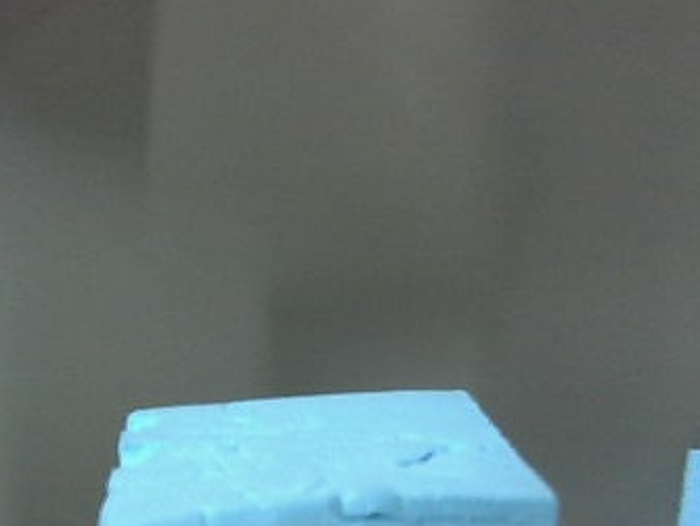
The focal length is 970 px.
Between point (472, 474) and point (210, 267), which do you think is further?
point (210, 267)

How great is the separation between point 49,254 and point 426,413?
0.472 feet

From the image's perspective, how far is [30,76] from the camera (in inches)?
10.41

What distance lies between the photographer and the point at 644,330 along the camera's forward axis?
0.961ft

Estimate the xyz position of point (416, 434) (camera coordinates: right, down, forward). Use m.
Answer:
(0.010, 0.027, 0.152)

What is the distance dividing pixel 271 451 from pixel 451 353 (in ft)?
0.472

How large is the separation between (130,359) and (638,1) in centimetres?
17.5

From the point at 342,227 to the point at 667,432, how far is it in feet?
0.375

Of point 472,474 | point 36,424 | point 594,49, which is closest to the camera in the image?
point 472,474

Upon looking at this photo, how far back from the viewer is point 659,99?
0.960ft

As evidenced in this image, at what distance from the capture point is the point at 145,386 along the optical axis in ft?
0.884

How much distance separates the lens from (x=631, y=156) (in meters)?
0.292

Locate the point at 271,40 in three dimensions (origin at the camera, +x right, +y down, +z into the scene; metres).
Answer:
(-0.022, -0.061, 0.275)

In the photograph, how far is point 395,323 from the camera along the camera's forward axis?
11.06 inches

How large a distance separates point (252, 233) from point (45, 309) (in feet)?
0.203

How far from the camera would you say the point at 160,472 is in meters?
0.140

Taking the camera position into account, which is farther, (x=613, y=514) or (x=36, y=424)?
(x=613, y=514)

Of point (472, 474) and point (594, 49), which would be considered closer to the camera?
point (472, 474)

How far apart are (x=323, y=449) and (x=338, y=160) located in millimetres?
144

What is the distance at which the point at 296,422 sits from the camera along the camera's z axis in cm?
15.8

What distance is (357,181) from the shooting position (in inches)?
10.99

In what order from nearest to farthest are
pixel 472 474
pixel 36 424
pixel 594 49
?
pixel 472 474, pixel 36 424, pixel 594 49

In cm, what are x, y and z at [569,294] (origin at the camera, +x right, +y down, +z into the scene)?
(6.3, 0.9, 28.9)
